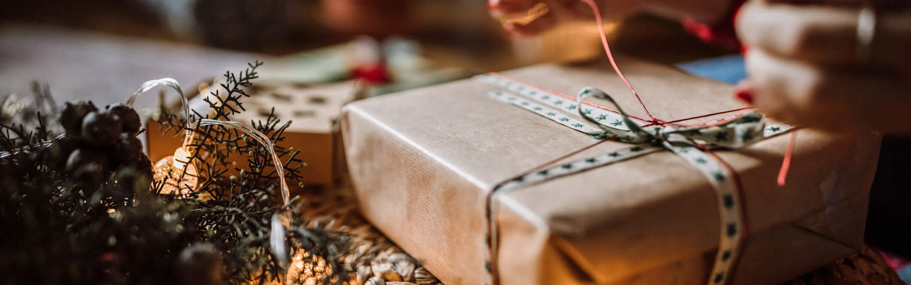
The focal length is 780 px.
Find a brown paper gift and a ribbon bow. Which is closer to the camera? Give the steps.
Brown paper gift: at (287, 108), depth: about 53.4 cm
Ribbon bow: at (676, 132), depth: about 37.9 cm
Comparison: 37.9 < 53.4
Answer: ribbon bow
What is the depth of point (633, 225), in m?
0.33
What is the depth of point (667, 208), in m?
0.34
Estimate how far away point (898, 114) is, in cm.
30.2
